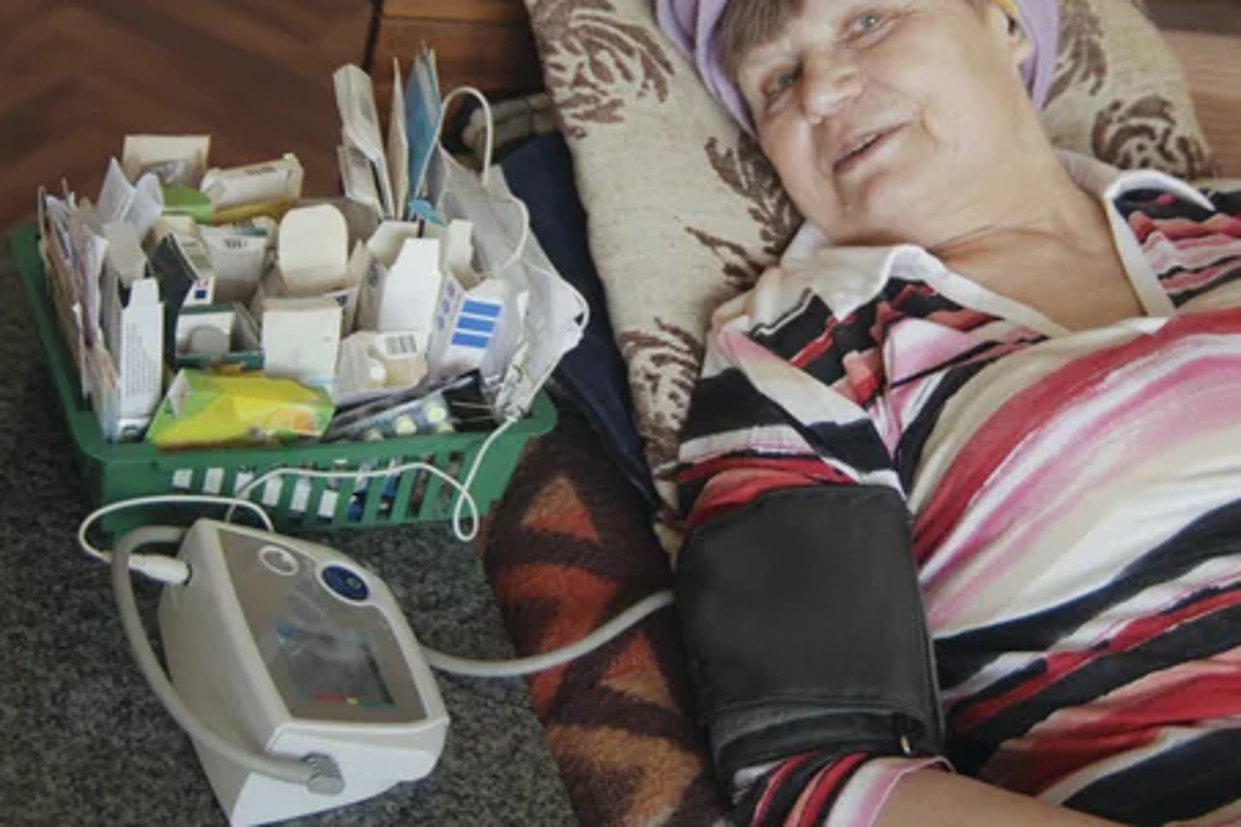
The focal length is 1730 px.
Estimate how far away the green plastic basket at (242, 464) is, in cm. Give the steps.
Edges: (9, 246), (554, 424)
Real size ≈ 37.9 cm
Size in the image = √((554 − 9)² + (424 − 246)²) = 573 px
Distance from the camera = focal length × real size / size in the image = 1730 × 37.9 / 573 = 114.4 cm
